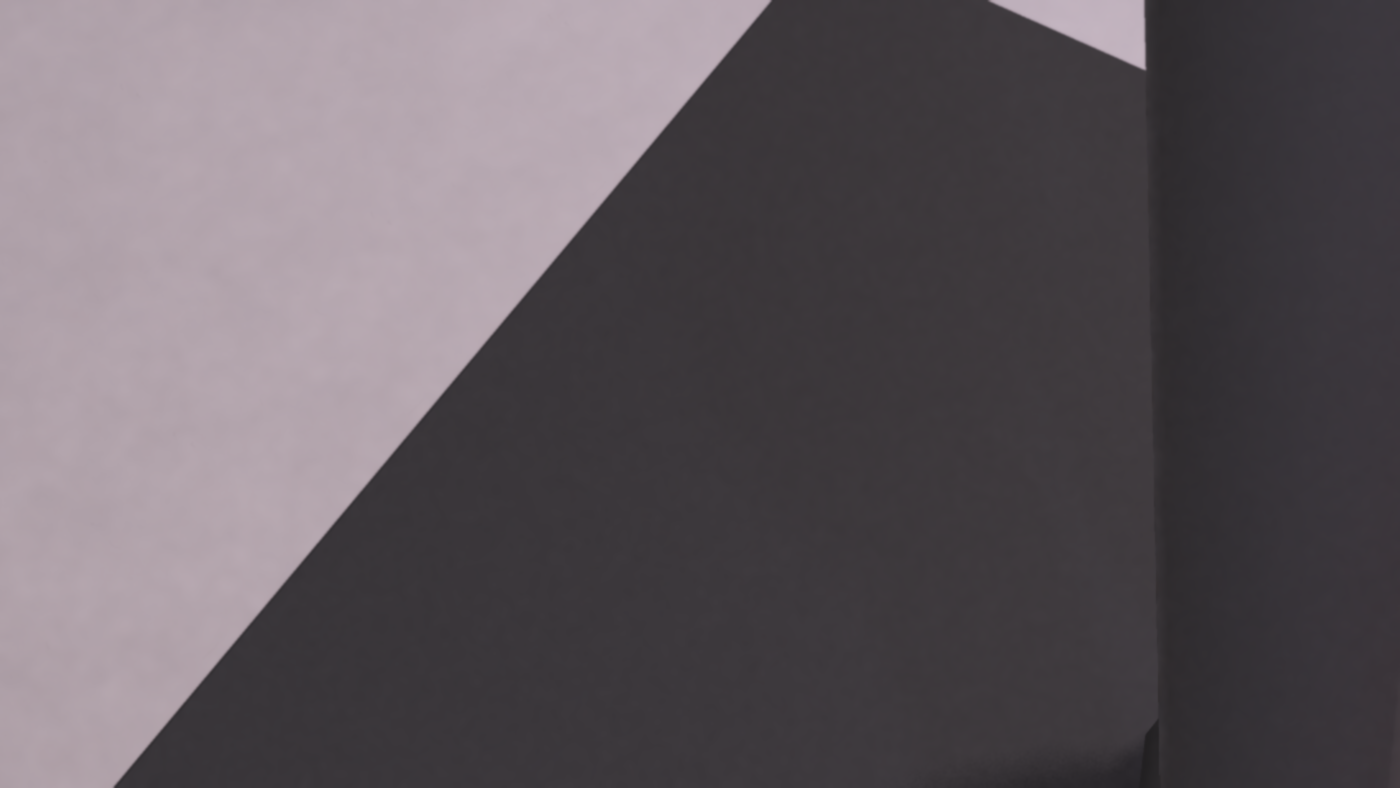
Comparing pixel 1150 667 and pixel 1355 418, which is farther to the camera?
pixel 1150 667

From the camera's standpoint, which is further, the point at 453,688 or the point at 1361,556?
the point at 453,688

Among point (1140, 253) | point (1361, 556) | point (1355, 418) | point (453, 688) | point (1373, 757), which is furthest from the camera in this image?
point (1140, 253)

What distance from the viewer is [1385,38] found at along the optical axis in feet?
1.30

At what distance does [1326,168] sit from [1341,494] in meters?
0.08

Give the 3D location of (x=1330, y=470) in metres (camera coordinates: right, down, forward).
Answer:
(0.102, 0.012, 0.477)

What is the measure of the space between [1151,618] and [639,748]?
0.538 ft

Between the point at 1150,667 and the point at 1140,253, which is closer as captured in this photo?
the point at 1150,667

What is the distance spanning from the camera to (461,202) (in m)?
1.86

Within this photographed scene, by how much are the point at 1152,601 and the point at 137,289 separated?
3.409ft

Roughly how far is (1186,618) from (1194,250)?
10.7 centimetres

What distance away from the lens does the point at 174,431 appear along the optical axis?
1759 mm

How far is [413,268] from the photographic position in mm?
1832

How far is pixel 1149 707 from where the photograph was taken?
2.925 feet

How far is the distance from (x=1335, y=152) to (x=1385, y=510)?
0.09 m

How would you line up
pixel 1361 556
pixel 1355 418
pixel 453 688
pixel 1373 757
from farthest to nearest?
pixel 453 688 > pixel 1373 757 > pixel 1361 556 > pixel 1355 418

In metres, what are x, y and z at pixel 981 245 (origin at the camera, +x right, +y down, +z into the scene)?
(0.095, -0.050, 0.996)

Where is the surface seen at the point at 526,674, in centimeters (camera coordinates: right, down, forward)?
(-5.3, 8.5, 89.8)

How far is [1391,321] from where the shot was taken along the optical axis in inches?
17.65

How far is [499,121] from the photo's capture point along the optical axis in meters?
1.90

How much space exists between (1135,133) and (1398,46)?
2.067ft

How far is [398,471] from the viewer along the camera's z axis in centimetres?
94.2

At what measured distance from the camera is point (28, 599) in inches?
66.54
